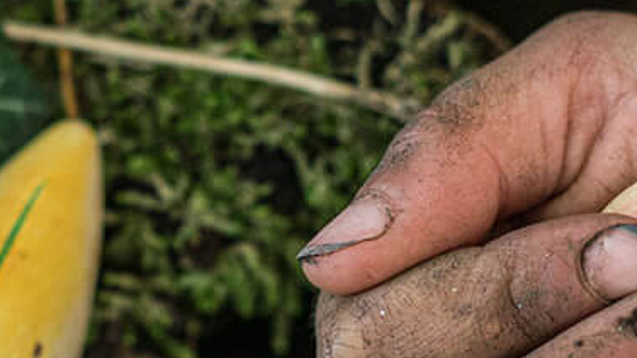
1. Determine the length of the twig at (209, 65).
5.1 centimetres.
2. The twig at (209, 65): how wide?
0.2 centimetres.
